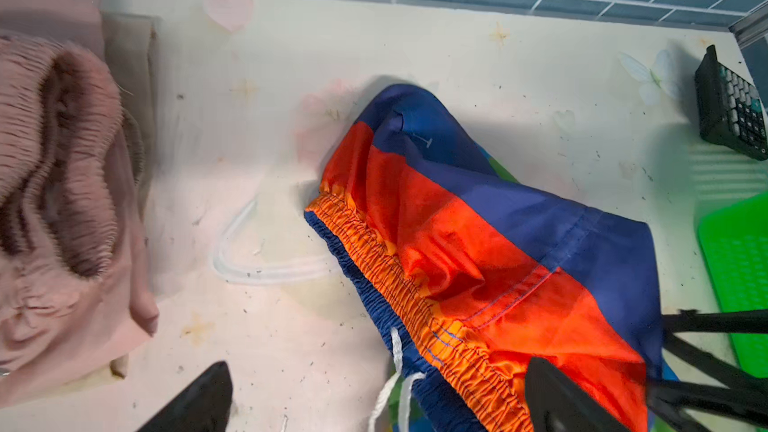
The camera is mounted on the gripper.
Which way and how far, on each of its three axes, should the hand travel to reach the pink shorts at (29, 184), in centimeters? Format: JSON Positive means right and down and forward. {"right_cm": -21.5, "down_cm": -1.0, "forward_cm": 11.1}
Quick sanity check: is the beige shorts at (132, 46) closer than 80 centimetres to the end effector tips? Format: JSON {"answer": true}
